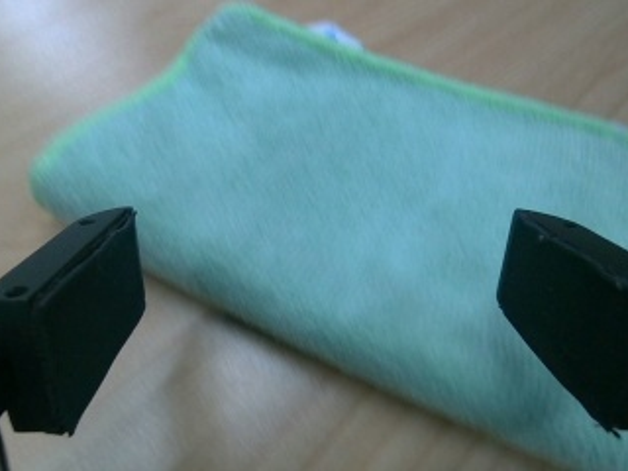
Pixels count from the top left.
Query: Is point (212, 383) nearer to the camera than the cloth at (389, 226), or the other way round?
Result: Point (212, 383)
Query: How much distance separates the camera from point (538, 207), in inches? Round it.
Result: 6 inches
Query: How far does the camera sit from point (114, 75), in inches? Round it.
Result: 7 inches
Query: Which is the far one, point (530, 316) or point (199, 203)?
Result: Point (199, 203)
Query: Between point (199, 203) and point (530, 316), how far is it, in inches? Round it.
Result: 4 inches
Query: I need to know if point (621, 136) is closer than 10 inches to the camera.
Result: Yes
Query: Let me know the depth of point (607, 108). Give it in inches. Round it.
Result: 7 inches
